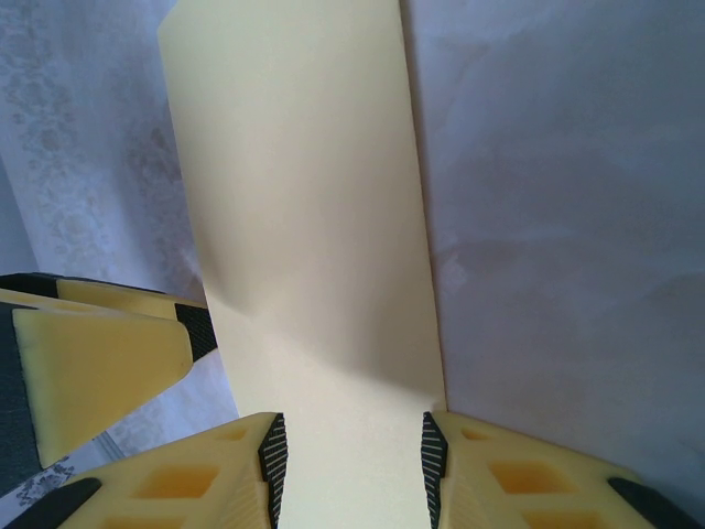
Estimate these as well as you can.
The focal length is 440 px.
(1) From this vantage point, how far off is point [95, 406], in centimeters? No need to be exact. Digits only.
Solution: 10
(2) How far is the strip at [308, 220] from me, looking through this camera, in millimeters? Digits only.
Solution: 105
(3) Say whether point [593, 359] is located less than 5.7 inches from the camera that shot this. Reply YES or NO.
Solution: YES
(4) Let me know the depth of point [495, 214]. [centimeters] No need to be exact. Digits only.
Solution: 7
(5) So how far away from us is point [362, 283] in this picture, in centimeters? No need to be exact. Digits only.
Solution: 10
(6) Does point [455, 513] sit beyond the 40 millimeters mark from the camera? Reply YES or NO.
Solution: YES
